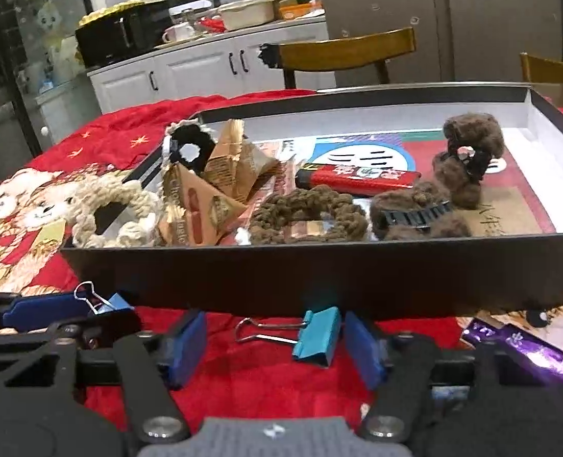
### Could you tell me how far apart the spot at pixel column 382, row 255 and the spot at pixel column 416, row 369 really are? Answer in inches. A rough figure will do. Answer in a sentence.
As the crow flies, the spot at pixel column 382, row 255 to the spot at pixel column 416, row 369 is 3 inches.

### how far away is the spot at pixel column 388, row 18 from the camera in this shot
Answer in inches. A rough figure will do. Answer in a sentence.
Relative to the camera, the spot at pixel column 388, row 18 sits at a depth of 45 inches.

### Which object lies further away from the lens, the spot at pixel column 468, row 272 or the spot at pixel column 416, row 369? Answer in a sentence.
Of the spot at pixel column 468, row 272 and the spot at pixel column 416, row 369, the one with the larger depth is the spot at pixel column 468, row 272.

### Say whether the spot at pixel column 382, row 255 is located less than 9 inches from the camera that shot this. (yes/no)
yes

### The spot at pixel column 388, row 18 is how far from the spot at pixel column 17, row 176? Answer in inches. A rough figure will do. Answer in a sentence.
The spot at pixel column 17, row 176 and the spot at pixel column 388, row 18 are 48 inches apart.

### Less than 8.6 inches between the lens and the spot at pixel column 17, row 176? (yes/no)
no

